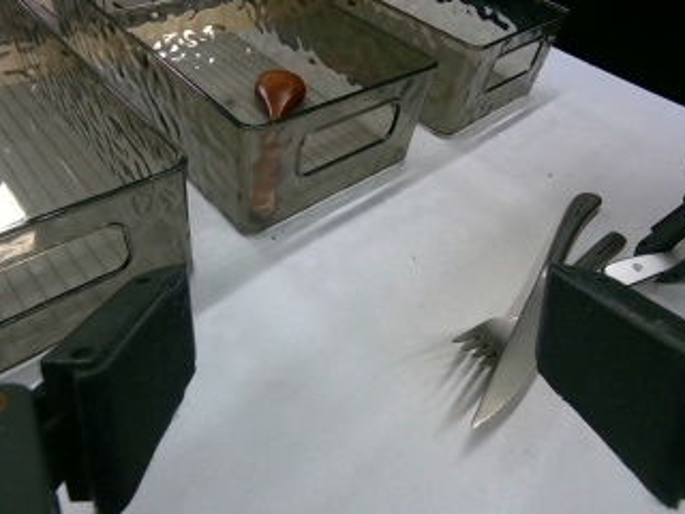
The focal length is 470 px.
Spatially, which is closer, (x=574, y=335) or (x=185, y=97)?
(x=574, y=335)

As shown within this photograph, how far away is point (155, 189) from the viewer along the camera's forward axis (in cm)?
19.4

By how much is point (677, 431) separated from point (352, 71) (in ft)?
1.111

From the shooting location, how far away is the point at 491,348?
25.3 centimetres

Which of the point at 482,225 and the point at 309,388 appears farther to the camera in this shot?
the point at 482,225

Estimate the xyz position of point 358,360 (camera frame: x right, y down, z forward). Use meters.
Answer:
(0.008, 0.053, 0.236)

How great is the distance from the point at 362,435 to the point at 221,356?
7.7 cm

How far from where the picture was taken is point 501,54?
0.358m

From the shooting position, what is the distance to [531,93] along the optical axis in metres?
0.466

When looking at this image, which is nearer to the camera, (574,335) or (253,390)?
(574,335)

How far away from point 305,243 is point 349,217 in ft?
0.128

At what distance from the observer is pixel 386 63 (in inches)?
12.93

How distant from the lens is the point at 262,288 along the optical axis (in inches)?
10.09

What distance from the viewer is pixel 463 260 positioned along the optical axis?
29.6cm

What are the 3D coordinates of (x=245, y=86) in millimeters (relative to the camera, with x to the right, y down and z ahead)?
(-83, -144, 390)

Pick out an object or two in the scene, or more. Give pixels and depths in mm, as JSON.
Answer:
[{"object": "metal fork", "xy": [491, 330], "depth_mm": 260}, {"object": "metal knife", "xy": [516, 356], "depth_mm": 239}]

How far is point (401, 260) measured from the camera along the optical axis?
0.287 m

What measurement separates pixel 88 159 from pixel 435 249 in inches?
9.14
